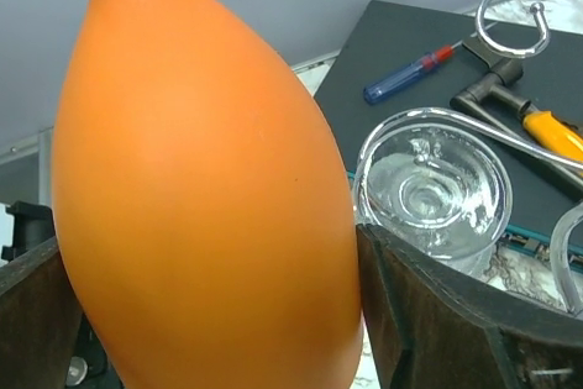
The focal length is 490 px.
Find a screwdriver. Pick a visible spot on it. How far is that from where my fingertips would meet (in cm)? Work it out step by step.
Where the fingertips would meet: at (229, 237), depth ≈ 14.9 cm
Screwdriver: at (411, 75), depth ≈ 57.9 cm
Ahead = object depth - fingertip depth = 57.9 - 14.9 = 43.0 cm
Right of the fingertips ≈ 20.2 cm
Down from the fingertips ≈ -13.7 cm
Distance = sqrt(ahead^2 + right^2 + down^2) = sqrt(43.0^2 + 20.2^2 + (-13.7)^2) = 49.4 cm
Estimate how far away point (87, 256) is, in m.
0.097
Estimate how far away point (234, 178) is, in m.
0.089
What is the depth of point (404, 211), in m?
0.183
